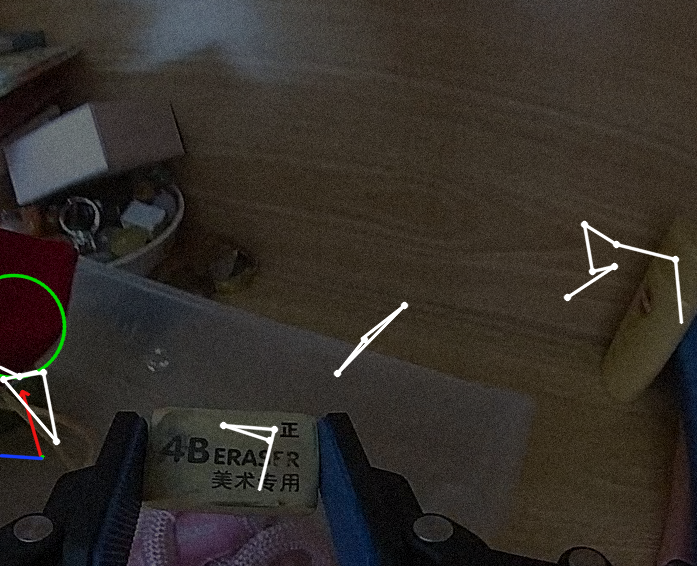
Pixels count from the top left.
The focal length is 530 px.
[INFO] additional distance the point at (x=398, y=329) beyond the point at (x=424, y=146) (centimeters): 4.2
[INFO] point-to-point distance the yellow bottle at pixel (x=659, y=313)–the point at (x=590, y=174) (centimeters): 7.8
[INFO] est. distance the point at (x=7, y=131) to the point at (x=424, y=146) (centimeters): 22.5
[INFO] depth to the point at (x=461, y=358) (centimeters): 29.3
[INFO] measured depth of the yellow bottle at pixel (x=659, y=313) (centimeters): 23.4
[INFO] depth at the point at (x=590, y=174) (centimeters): 25.3
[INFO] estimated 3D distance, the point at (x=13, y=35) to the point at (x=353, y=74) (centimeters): 20.0
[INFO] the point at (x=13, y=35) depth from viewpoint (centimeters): 23.9
